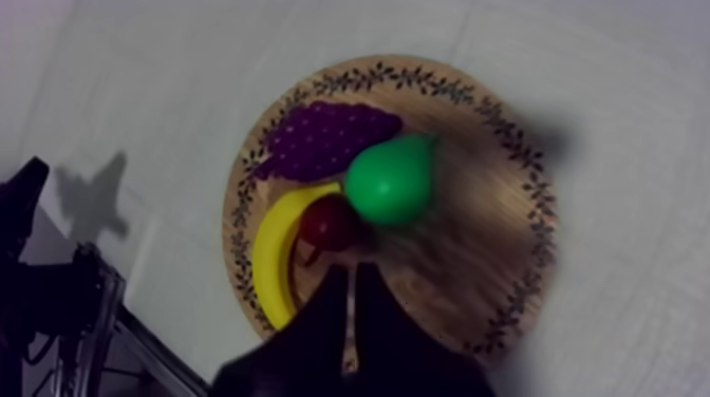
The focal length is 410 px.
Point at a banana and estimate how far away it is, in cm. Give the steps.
Position in the image: (275, 240)
Edge pixels: (263, 308), (307, 187)
Size in the image = √((307 − 263)² + (308 − 187)²) = 129 px
Actual size ≈ 11.7 cm
Depth = focal length × actual size ÷ size in the image = 410 × 11.7 ÷ 129 = 37.2 cm
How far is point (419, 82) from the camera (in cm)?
34.5
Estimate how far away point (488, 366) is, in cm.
31.1
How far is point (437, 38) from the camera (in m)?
0.35
